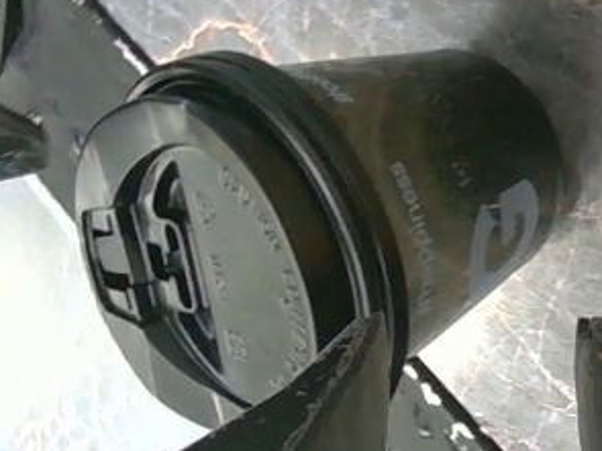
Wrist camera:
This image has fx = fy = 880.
1. Along the viewing direction, how far away is the spot at (76, 270)?
The depth is 486 millimetres.
2. Which is nearer in depth, the spot at (396, 76) or the spot at (409, 390)?
Looks like the spot at (396, 76).
3. Say which is more distant from the camera: the spot at (562, 288) or the spot at (329, 301).
The spot at (562, 288) is farther.
4. So how far away from us is the spot at (123, 109) in this picture?
About 192 millimetres.
5. distance from camera to the spot at (435, 141)?
Maybe 191 millimetres.
